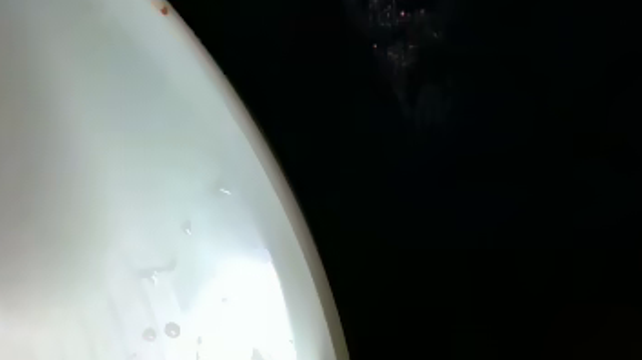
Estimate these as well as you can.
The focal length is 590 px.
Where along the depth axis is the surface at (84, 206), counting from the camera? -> Approx. 100 millimeters.
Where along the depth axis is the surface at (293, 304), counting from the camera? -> Approx. 93 millimeters.
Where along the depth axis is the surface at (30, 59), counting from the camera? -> Approx. 95 millimeters.
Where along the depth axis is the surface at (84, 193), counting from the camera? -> Approx. 100 millimeters.
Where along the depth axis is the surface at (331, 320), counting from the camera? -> Approx. 89 millimeters.
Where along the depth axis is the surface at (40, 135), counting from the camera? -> Approx. 99 millimeters.
